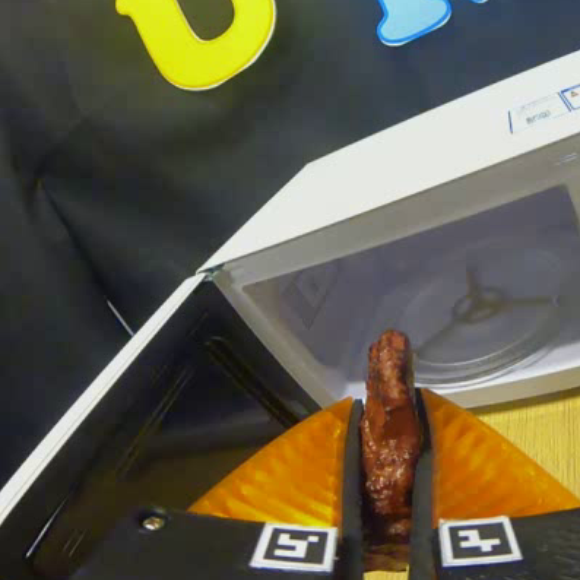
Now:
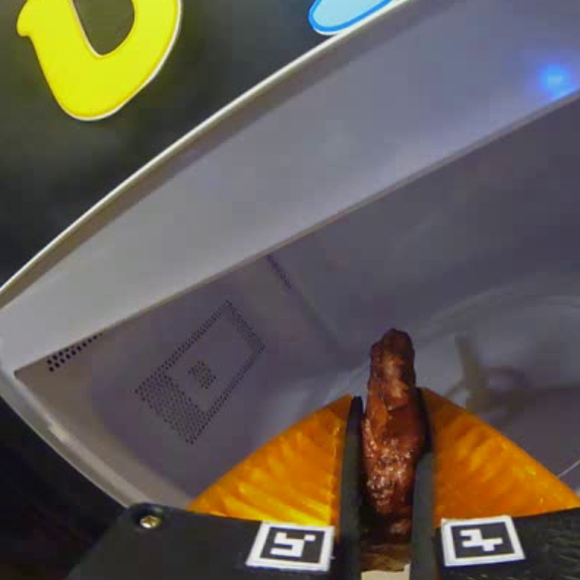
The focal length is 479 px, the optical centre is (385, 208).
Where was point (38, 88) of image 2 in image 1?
[141, 60]
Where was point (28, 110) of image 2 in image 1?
[131, 76]
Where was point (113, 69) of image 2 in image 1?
[215, 52]
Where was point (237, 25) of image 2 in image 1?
[319, 28]
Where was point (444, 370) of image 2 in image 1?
[456, 287]
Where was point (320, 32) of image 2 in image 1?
[386, 43]
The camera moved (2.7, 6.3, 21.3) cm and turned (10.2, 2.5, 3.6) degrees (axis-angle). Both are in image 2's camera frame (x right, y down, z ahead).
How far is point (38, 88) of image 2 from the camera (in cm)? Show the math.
In image 1: (141, 60)
Lens distortion: too large to triangulate
Depth ≈ 54.3 cm
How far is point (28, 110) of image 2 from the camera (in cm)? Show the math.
In image 1: (131, 76)
Lens distortion: too large to triangulate
Depth ≈ 55.0 cm
